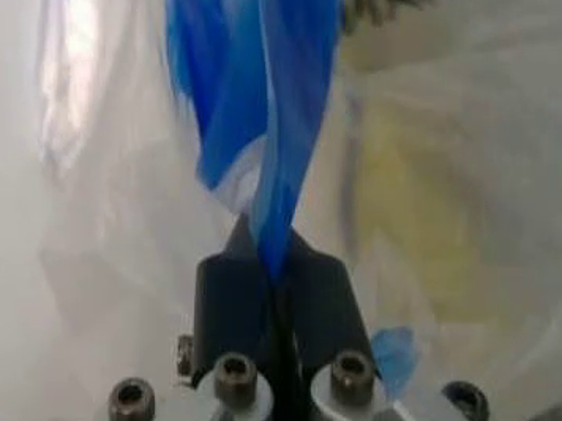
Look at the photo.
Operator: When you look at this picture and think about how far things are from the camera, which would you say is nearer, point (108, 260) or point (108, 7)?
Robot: point (108, 7)
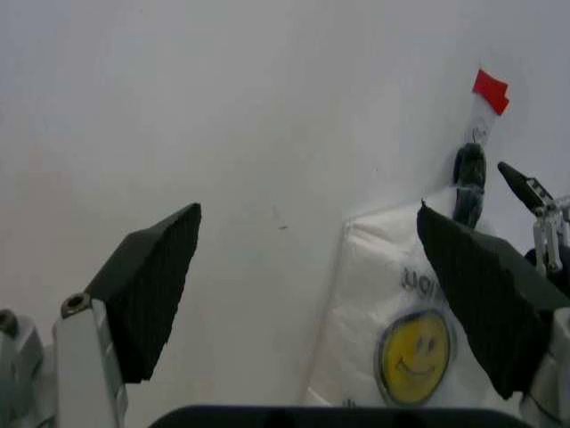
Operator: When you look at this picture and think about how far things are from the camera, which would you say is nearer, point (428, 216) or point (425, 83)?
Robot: point (428, 216)
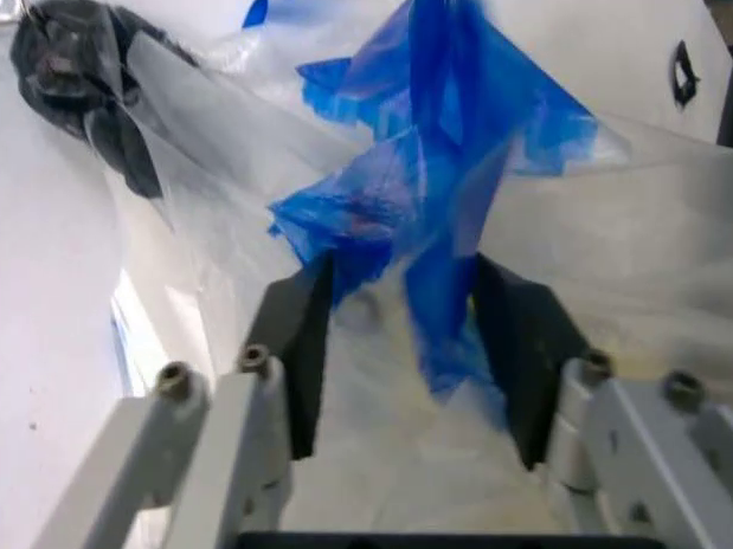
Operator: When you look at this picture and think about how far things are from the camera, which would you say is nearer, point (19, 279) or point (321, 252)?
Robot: point (321, 252)
